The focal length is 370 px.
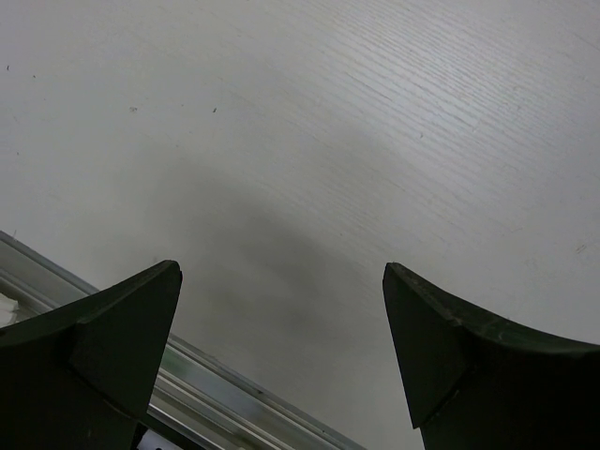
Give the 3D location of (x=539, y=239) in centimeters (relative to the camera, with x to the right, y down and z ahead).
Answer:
(15.3, 0.7, 22.6)

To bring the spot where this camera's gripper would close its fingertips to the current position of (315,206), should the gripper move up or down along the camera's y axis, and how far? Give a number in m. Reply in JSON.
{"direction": "up", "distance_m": 0.031}

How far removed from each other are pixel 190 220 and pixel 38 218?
119 millimetres

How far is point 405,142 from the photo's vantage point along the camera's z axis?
8.86 inches

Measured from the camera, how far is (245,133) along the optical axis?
23.7 cm

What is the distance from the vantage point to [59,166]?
25.9cm

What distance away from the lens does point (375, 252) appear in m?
0.242

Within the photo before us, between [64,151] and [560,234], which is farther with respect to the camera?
[64,151]

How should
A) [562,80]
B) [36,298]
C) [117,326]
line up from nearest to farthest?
1. [117,326]
2. [562,80]
3. [36,298]

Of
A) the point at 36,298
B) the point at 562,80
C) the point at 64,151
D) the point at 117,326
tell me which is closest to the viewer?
the point at 117,326

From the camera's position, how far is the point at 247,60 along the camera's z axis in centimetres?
22.7

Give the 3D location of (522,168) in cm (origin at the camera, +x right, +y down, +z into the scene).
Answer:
(13.8, -3.6, 21.9)

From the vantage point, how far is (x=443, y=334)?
0.291ft

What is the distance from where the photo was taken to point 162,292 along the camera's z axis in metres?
0.134

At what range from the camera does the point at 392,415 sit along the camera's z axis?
26.5 cm

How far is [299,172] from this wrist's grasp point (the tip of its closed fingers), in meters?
0.103

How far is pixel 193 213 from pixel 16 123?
0.142 metres

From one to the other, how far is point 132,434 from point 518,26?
0.265 meters

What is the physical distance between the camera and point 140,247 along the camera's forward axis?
0.867 feet

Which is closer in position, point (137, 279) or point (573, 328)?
point (137, 279)

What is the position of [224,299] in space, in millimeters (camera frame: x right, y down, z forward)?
(-49, 51, 264)

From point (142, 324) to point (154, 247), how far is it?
156 mm

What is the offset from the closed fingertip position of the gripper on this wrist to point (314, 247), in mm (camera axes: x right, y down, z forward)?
(20, -4, 97)

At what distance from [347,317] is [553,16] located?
214mm

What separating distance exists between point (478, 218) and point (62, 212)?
0.287m

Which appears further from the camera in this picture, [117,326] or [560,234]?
[560,234]

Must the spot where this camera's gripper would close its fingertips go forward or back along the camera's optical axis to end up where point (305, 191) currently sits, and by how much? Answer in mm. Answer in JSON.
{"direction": "forward", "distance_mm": 90}
